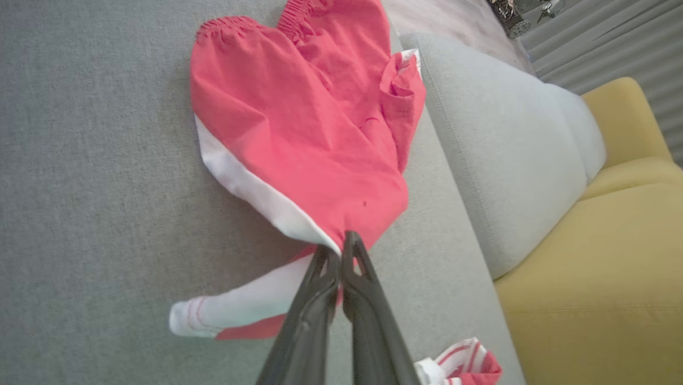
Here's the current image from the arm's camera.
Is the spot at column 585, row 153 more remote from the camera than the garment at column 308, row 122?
Yes.
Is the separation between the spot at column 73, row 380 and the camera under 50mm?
No.
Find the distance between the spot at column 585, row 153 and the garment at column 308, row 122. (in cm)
173.0
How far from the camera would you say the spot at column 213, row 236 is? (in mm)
183
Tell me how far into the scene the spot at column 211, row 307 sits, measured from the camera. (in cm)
11.8
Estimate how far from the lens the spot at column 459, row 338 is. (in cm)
29.1
